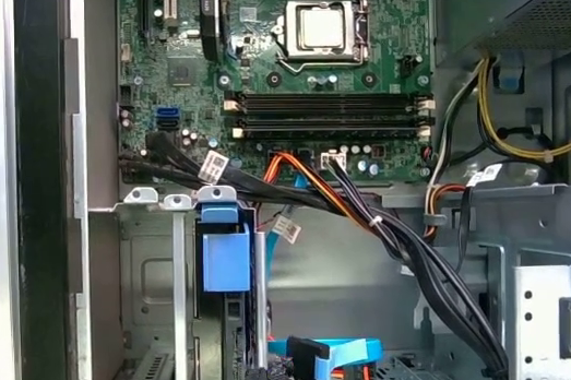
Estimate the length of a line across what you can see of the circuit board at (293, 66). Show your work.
Actual size ~ 24.4 cm
Opposite edges: (120, 66), (429, 66)
Apparent size = 429 - 120 = 309 px
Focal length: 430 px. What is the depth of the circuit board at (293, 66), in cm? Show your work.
Depth = focal length * actual size / apparent size = 430 * 24.4 / 309 = 34.0 cm
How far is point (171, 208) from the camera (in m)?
0.194
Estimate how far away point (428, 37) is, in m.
0.343
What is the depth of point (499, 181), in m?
0.267
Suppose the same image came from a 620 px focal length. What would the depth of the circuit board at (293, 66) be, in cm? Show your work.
Depth = focal length * actual size / apparent size = 620 * 24.4 / 309 = 49.0 cm
